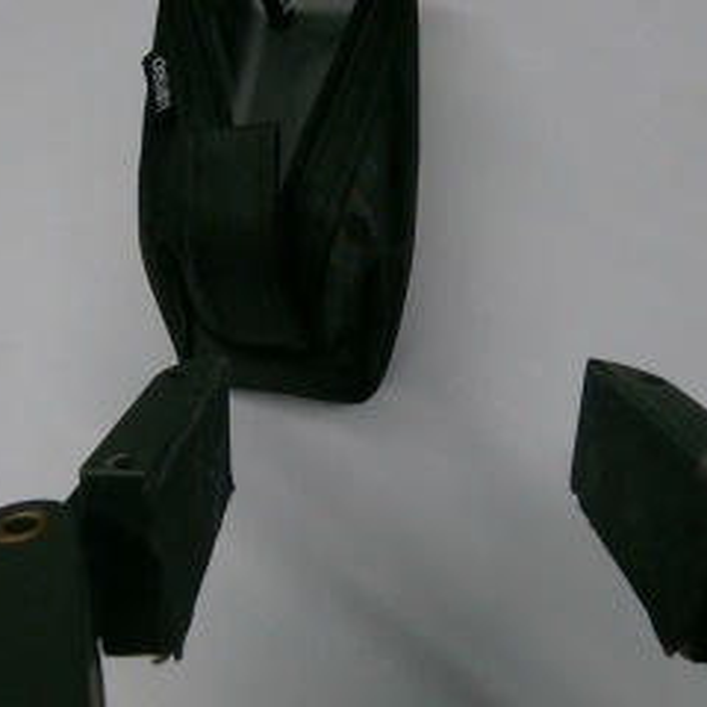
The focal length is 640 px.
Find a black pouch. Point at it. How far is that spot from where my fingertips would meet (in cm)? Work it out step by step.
Where the fingertips would meet: at (391, 390), depth ≈ 11.2 cm
Black pouch: at (287, 287), depth ≈ 13.7 cm
Ahead = object depth - fingertip depth = 13.7 - 11.2 = 2.5 cm
Right of the fingertips ≈ -2.0 cm
Down from the fingertips ≈ -2.1 cm
Straight-line distance = sqrt(ahead^2 + right^2 + down^2) = sqrt(2.5^2 + (-2.0)^2 + (-2.1)^2) = 3.8 cm
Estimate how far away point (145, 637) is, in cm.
7.3
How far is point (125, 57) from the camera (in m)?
0.274
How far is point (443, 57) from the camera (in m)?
0.265
